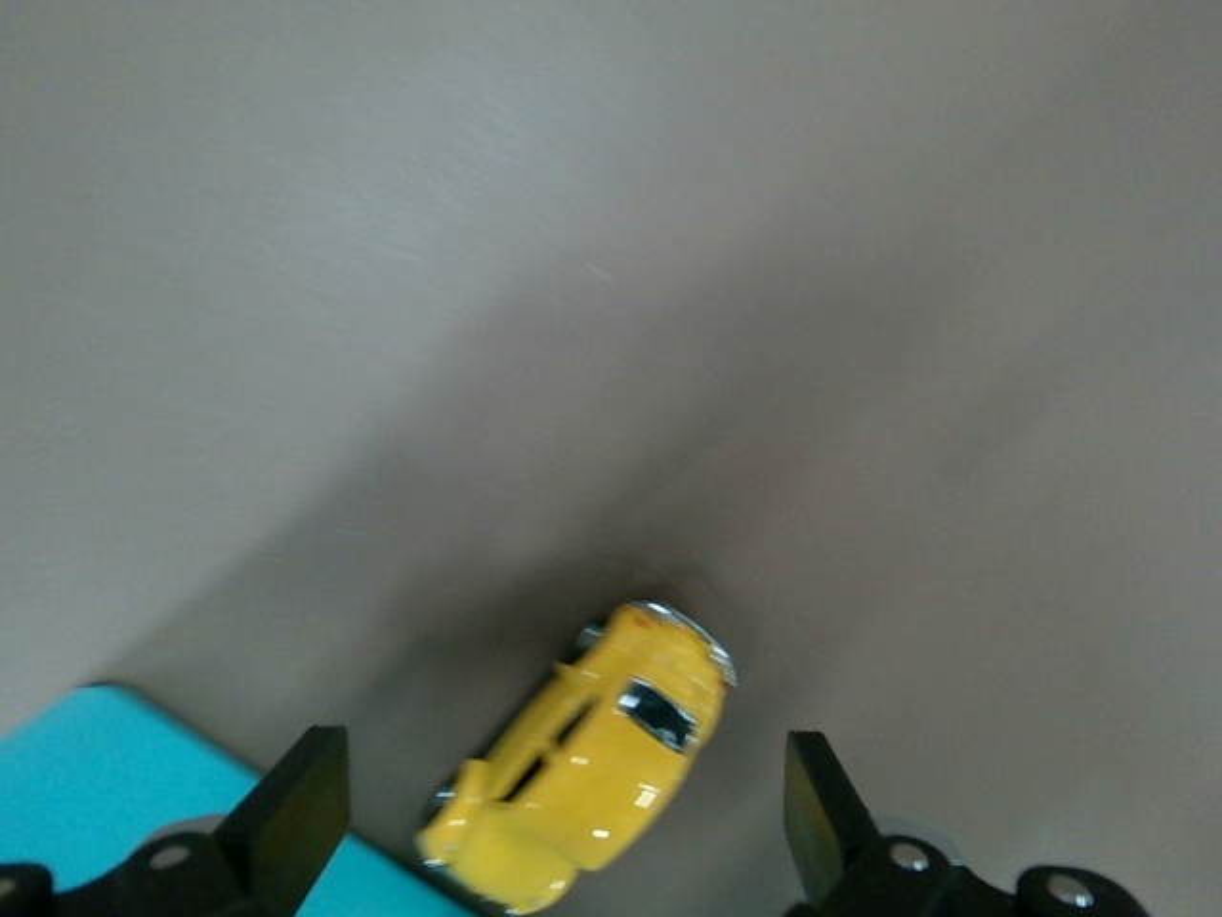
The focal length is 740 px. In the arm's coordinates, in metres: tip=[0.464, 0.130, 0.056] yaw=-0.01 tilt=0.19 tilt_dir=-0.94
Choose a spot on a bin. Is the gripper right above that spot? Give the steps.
Bin: pixel (115, 784)
Going straight down, the gripper lands at: (558, 615)
Offset right in the image ≈ -0.114 m
Offset up in the image ≈ -0.020 m
Image right, in the arm's axes = (cos(yaw), sin(yaw)) = (cos(-0.01), sin(-0.01)) = (1.000, -0.010)
Image up, in the arm's axes = (-sin(yaw), cos(yaw)) = (0.010, 1.000)
Move = offset right · image right + offset up · image up = -0.114 · (1.000, -0.010) + (-0.020) · (0.010, 1.000) = (-0.114, -0.019) m
Target = tip + move = (0.464, 0.130) + (-0.114, -0.019) = (0.350, 0.111) m
Length of the move = √((-0.114)² + (-0.019)²) = 0.116 m
Lined up (within 0.02 m)? 0.116 ≥ 0.02, so no
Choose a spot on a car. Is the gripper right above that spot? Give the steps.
Car: pixel (590, 753)
Going straight down, the gripper lands at: (558, 615)
Offset right in the image ≈ 0.007 m
Offset up in the image ≈ -0.030 m
Image right, in the arm's axes = (cos(yaw), sin(yaw)) = (cos(-0.01), sin(-0.01)) = (1.000, -0.010)
Image up, in the arm's axes = (-sin(yaw), cos(yaw)) = (0.010, 1.000)
Move = offset right · image right + offset up · image up = 0.007 · (1.000, -0.010) + (-0.030) · (0.010, 1.000) = (0.007, -0.030) m
Target = tip + move = (0.464, 0.130) + (0.007, -0.030) = (0.471, 0.100) m
Length of the move = √(0.007² + (-0.030)²) = 0.031 m
Lined up (within 0.02 m)? 0.031 ≥ 0.02, so no
